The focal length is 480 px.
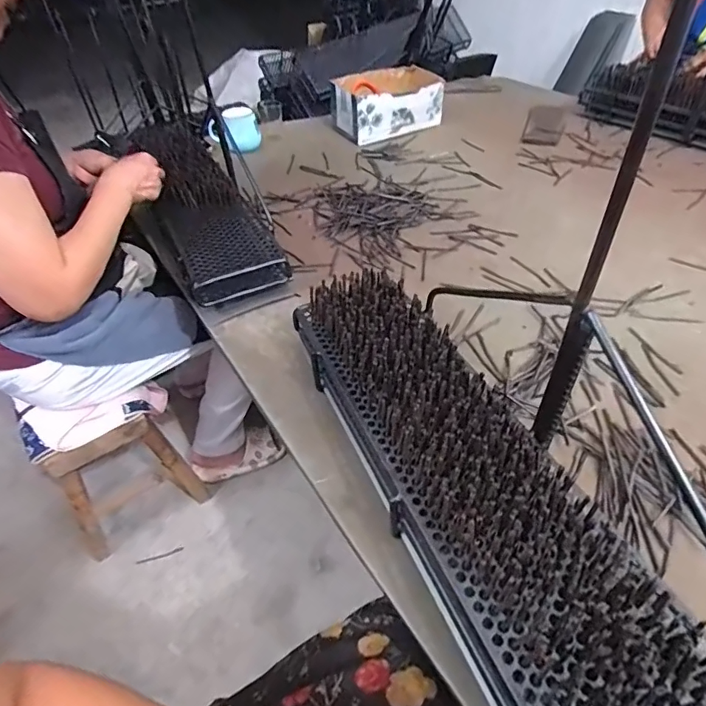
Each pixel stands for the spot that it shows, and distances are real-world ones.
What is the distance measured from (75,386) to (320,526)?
1.765 ft

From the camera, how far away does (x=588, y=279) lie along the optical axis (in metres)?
0.337

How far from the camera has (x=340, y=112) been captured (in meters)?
1.289

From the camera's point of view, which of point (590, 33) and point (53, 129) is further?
point (53, 129)

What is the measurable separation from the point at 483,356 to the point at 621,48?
6.098 ft

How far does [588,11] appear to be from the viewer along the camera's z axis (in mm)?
1964

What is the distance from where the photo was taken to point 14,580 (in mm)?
961

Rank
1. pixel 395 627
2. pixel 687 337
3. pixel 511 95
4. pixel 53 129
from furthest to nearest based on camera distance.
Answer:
pixel 53 129 → pixel 511 95 → pixel 687 337 → pixel 395 627

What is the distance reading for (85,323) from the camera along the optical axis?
718mm

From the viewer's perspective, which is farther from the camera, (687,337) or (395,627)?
(687,337)

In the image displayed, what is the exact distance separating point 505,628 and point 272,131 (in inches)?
47.94

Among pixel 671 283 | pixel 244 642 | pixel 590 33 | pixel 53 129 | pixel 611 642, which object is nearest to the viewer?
pixel 611 642

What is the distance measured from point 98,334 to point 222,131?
0.414m

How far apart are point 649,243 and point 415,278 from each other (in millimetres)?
433

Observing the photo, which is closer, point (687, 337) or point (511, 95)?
point (687, 337)

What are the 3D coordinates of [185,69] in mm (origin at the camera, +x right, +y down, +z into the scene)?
(-476, -806, 1366)

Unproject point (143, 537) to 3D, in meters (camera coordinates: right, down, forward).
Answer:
(-0.446, 0.392, 1.018)

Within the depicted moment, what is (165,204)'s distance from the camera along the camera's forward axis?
0.878 meters

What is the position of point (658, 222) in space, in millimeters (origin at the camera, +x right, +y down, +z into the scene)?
(572, -244, 900)

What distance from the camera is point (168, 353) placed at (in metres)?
0.832

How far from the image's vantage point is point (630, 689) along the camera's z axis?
0.306 m

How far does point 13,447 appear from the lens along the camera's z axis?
1141mm

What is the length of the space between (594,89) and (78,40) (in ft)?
6.270
